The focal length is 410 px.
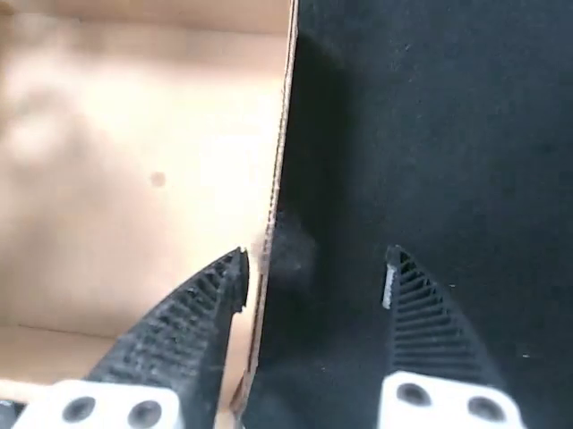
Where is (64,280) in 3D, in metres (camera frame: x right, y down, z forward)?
(-0.092, 0.030, 0.172)

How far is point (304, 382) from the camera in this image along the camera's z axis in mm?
163

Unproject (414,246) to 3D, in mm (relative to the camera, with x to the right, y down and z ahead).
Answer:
(55, 15, 168)

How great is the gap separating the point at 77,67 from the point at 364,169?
0.14 meters

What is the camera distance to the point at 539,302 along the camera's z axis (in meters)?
0.16

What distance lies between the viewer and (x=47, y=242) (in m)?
0.17

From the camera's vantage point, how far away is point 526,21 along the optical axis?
179 millimetres

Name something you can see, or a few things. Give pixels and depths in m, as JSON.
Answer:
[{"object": "cardboard box", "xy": [135, 179], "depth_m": 0.176}, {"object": "black worktop", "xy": [448, 134], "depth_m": 0.173}]

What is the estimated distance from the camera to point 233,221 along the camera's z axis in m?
0.17

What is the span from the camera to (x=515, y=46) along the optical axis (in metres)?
0.18

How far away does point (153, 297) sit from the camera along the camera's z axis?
0.555ft

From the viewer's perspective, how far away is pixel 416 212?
17.0 cm

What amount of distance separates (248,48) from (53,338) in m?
0.15

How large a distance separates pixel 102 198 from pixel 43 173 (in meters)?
0.03

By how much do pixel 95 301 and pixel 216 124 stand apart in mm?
90
